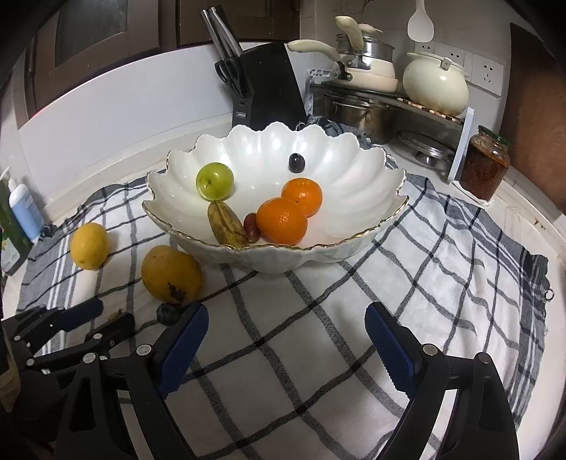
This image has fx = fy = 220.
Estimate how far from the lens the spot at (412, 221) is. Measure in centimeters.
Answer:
About 25.3 cm.
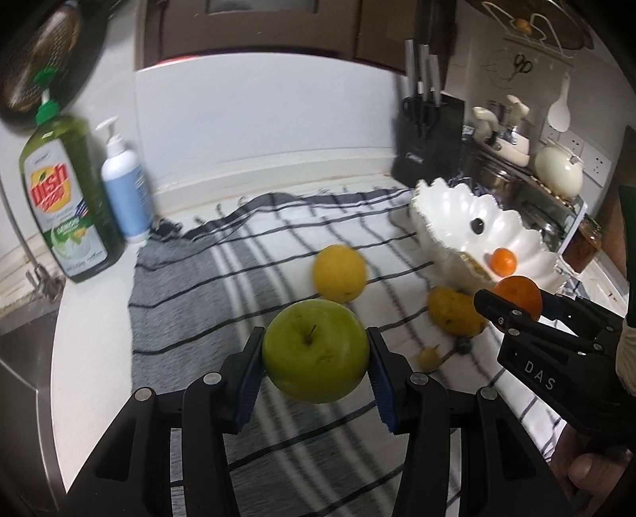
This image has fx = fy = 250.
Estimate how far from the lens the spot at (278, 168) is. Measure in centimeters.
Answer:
About 40.6 cm.
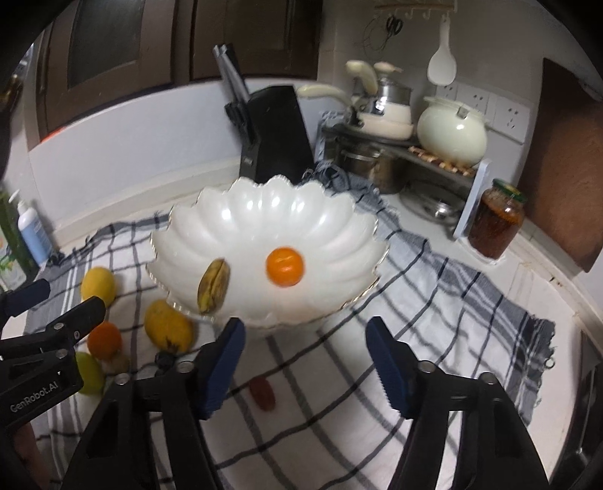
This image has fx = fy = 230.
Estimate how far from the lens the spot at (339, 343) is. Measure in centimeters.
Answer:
About 23.2 cm.
